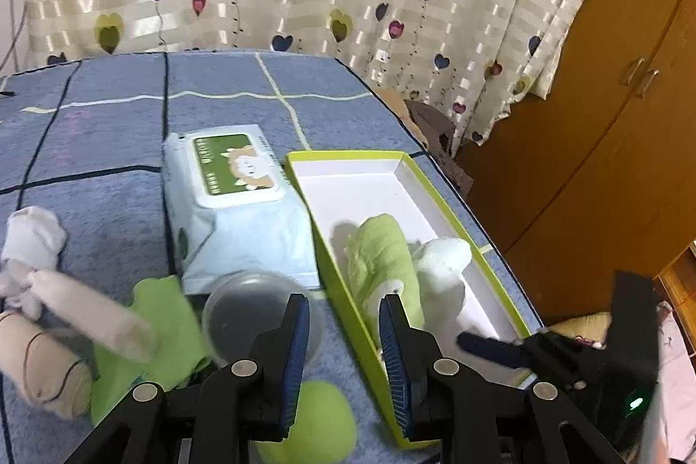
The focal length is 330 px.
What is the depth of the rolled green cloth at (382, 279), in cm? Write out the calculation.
Physical size ≈ 5.1 cm
Edges: (350, 291), (414, 269)
Apparent size = √((414 − 350)² + (291 − 269)²) = 68 px
Depth = focal length × physical size / apparent size = 330 × 5.1 / 68 = 24.7 cm
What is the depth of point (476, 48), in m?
0.777
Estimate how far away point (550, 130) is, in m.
0.845
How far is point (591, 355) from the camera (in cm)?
17.3
